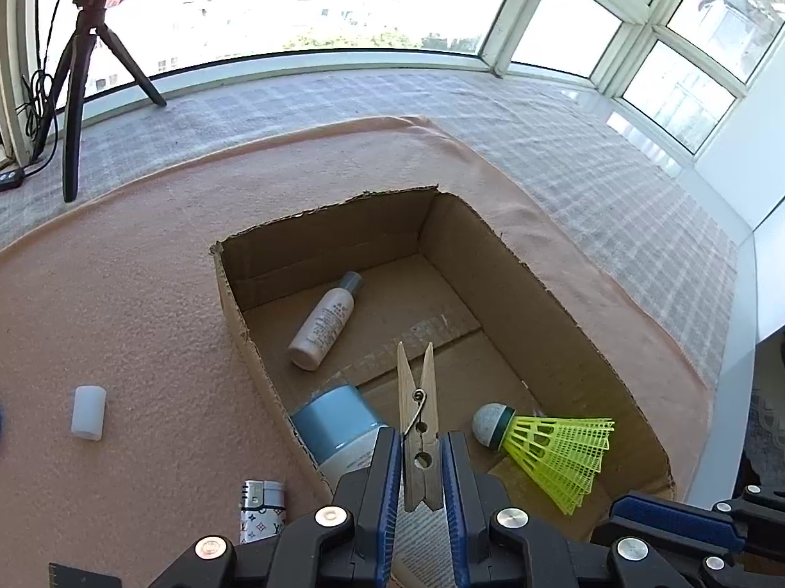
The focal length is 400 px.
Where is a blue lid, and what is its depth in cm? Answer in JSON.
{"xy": [339, 415], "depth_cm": 18.8}
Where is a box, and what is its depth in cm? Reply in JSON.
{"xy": [442, 279], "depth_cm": 29.9}
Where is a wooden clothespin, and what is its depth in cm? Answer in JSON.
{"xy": [417, 403], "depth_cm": 12.7}
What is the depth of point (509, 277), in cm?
25.7
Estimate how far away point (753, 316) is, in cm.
55.1
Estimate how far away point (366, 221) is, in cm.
25.1
